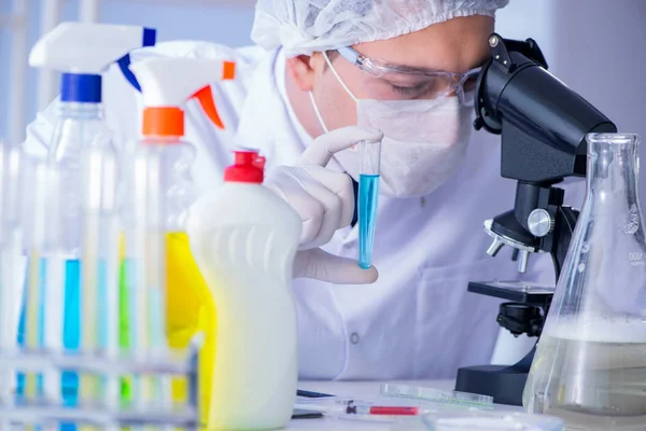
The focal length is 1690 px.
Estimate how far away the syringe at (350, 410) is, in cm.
158.0
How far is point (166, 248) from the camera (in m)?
1.382
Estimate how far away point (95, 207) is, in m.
1.326
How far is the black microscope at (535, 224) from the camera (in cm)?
180.1
